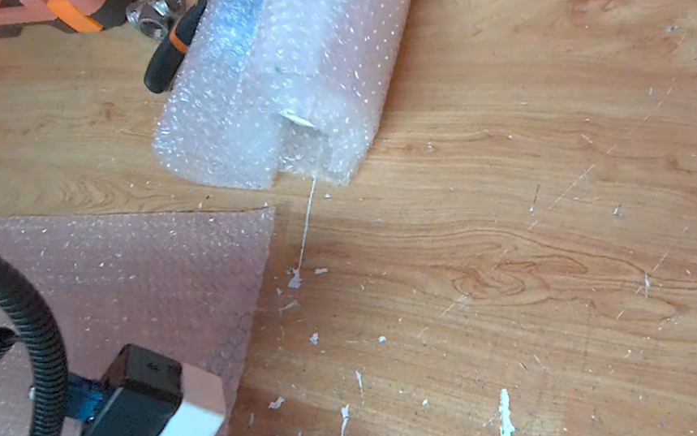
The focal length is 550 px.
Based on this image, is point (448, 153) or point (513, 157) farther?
point (448, 153)

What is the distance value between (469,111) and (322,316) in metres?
0.16

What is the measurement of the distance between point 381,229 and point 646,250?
0.567 ft

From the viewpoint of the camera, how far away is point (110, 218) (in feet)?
1.73

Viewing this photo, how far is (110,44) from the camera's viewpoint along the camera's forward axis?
0.63m

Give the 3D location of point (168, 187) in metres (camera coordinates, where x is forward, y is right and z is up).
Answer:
(0.505, -0.143, 0.024)

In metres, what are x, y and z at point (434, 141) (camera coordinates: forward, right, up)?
(0.377, 0.062, 0.050)

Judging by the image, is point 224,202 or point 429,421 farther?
point 224,202

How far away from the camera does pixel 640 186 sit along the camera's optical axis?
0.948 ft

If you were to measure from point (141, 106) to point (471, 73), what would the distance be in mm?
328

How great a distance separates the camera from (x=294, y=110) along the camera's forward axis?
1.145 ft

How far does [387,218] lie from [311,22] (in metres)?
0.13

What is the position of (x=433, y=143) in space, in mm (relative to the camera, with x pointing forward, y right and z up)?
(377, 62, 49)

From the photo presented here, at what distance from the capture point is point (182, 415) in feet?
0.84

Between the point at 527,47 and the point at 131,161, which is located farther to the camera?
the point at 131,161

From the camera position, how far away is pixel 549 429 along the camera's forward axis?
10.85 inches

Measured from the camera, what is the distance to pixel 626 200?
0.29 metres

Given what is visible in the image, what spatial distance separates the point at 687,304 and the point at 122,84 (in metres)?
0.54

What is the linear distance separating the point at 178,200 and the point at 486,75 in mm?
272

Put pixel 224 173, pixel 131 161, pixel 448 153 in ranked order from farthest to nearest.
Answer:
pixel 131 161, pixel 224 173, pixel 448 153

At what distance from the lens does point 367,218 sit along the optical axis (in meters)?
0.39

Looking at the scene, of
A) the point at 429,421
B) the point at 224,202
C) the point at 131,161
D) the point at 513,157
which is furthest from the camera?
the point at 131,161

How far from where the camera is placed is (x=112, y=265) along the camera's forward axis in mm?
505
